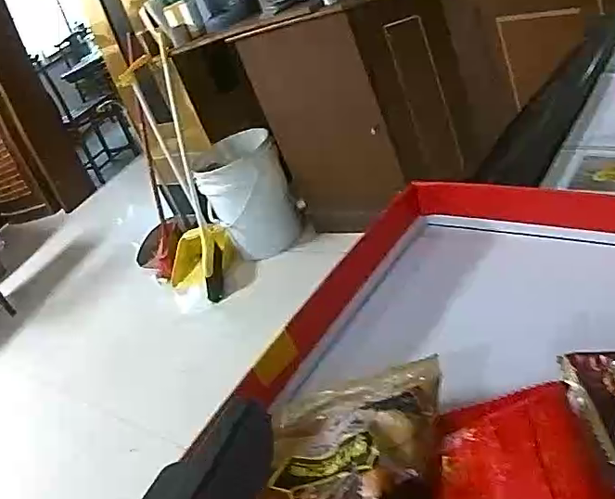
The front-to-back separation from point 586,483 back to point 38,190 is 3.4 m.
Taking depth into account, point 198,278 and point 472,209 are 1.8 m apart.
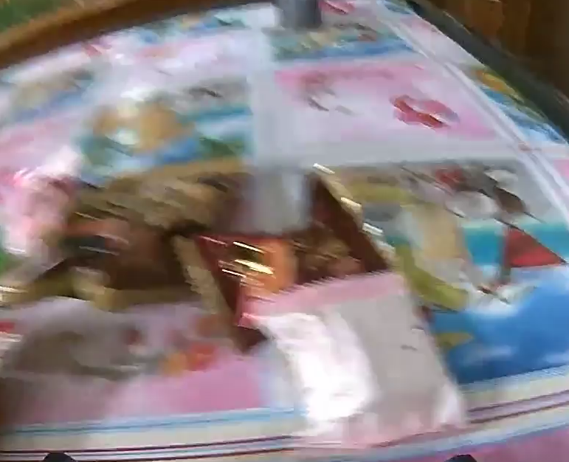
Taking depth into account, point 278,387 and point 279,37 are 0.4 m apart.
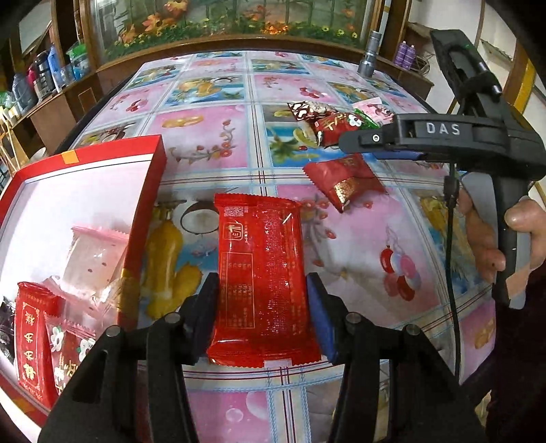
Taking depth into account, point 256,102 and point 121,178 are 0.2 m apart.
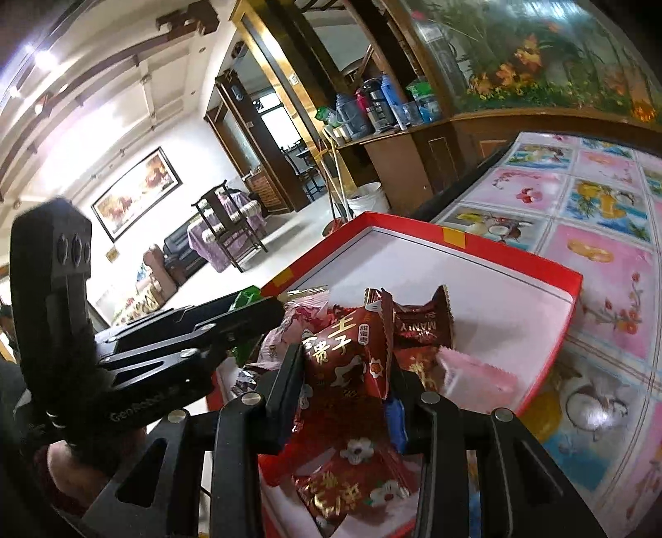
Taking depth into account, point 122,247 and point 352,166 are 4.2 m apart.
